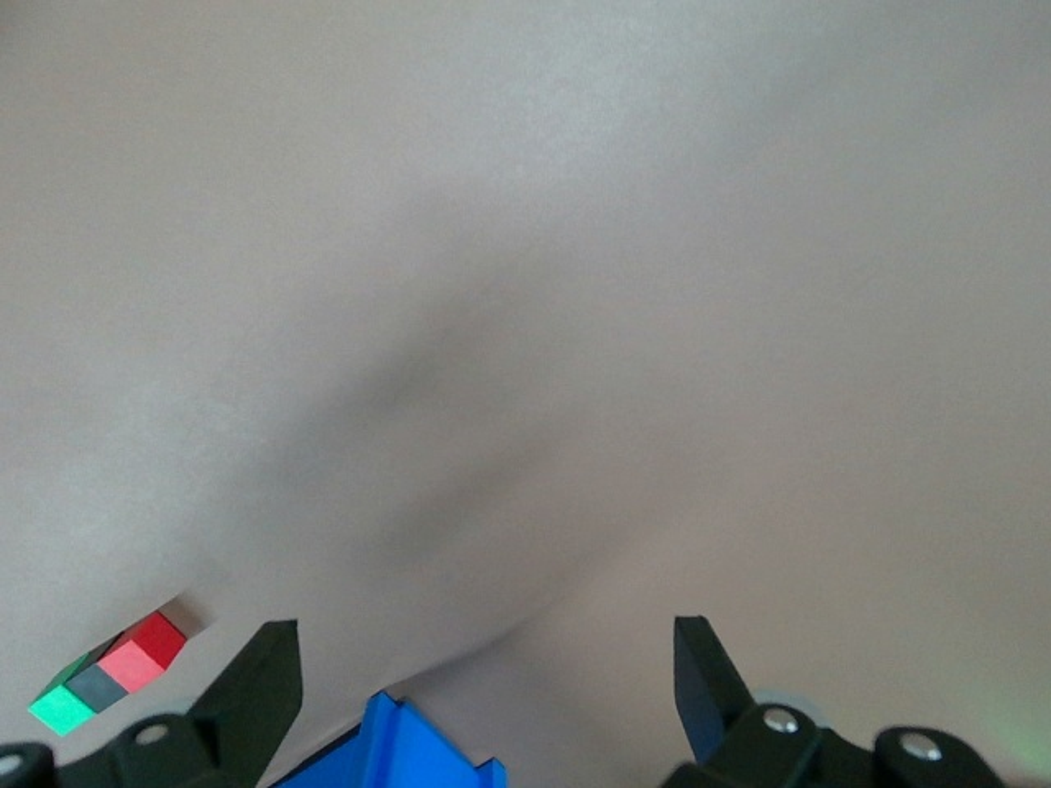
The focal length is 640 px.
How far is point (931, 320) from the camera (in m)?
0.445
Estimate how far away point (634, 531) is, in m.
0.487
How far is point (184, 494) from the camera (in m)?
0.464
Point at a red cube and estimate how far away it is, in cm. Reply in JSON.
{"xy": [143, 652], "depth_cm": 45.9}
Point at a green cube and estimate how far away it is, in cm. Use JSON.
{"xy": [56, 706], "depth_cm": 46.9}
